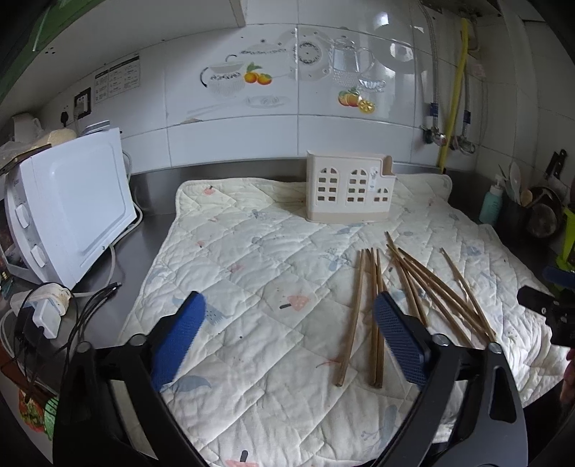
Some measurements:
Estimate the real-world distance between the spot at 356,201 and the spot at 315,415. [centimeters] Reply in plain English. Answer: Around 39.0 cm, point to point.
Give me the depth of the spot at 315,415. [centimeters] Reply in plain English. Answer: 14.4 cm, roughly.
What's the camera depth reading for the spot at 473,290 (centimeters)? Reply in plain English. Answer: Roughly 25.7 cm from the viewpoint.
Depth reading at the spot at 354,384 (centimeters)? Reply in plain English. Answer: 16.9 cm from the camera.
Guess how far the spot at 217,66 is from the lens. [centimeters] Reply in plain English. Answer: The spot at 217,66 sits about 39.2 cm away.
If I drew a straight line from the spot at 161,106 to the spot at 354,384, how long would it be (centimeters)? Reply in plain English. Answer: I'd say 64.9 cm.
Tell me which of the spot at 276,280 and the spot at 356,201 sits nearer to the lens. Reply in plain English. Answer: The spot at 276,280, it seems.
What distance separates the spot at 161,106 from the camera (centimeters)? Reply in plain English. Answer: Looks like 41.8 cm.
